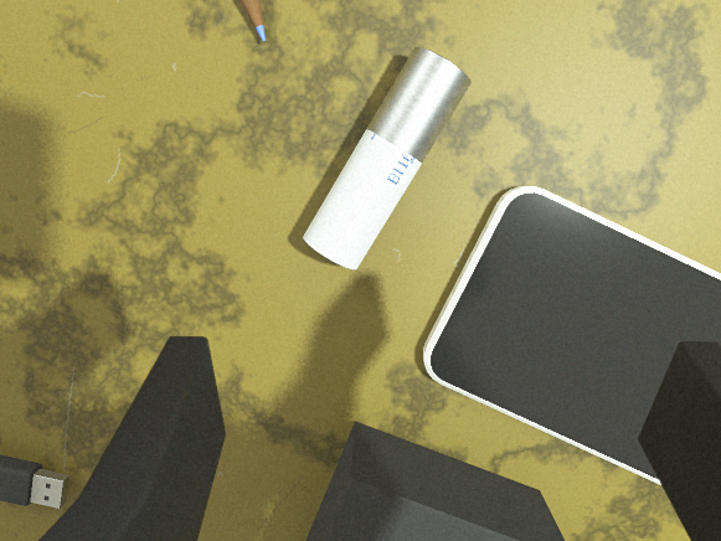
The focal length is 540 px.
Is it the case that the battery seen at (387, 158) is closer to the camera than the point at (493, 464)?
yep

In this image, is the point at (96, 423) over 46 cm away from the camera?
nope

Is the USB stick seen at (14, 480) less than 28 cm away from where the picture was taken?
yep

